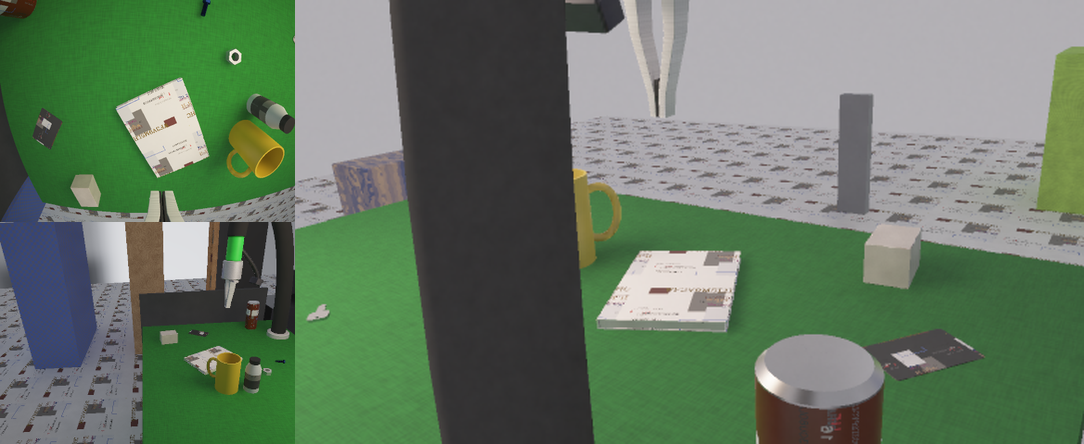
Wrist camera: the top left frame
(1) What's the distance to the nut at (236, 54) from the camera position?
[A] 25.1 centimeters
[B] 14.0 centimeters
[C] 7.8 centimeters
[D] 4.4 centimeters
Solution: A
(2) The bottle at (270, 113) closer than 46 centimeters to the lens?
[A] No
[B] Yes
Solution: B
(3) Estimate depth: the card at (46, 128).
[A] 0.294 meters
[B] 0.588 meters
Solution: A
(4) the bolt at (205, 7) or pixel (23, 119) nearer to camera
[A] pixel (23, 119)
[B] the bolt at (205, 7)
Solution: B
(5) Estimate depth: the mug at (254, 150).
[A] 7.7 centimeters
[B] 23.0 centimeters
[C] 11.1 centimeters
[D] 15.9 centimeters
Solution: B
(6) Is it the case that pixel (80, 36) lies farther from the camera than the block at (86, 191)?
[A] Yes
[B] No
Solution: B
